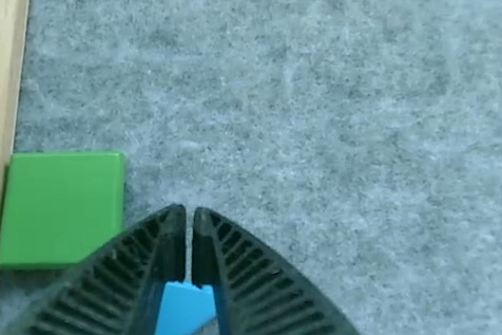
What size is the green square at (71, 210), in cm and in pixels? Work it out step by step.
True size ≈ 3.6 cm
Edges: (2, 210), (123, 210)
Size in pixels = 123 - 2 = 121 px
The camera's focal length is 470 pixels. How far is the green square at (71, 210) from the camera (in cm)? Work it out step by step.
Distance from the camera = focal length · true size / size in pixels = 470 · 3.6 / 121 = 14.0 cm
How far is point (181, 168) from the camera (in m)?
0.157
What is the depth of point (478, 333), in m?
0.141
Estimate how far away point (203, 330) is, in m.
0.142
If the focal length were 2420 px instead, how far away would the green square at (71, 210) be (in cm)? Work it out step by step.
Distance from the camera = focal length · true size / size in pixels = 2420 · 3.6 / 121 = 72.0 cm
